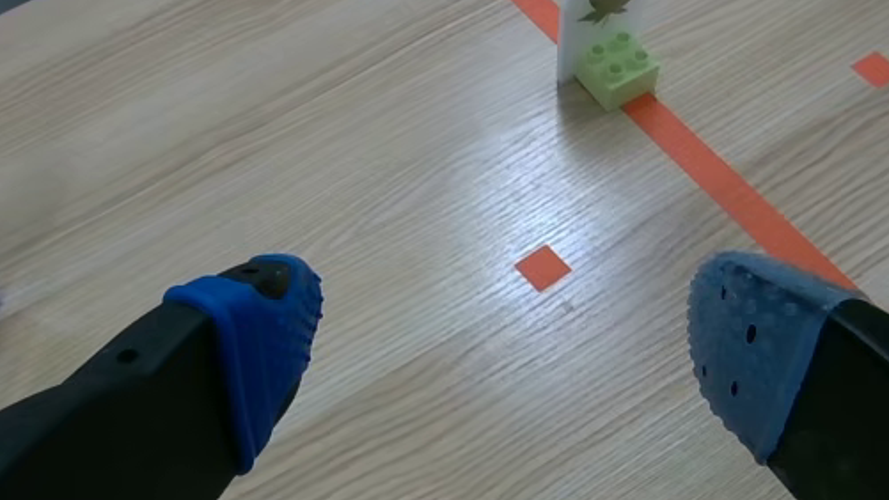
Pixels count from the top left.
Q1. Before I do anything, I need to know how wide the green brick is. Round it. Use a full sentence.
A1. To fit around the green brick, the fingers should spread 4 centimeters.

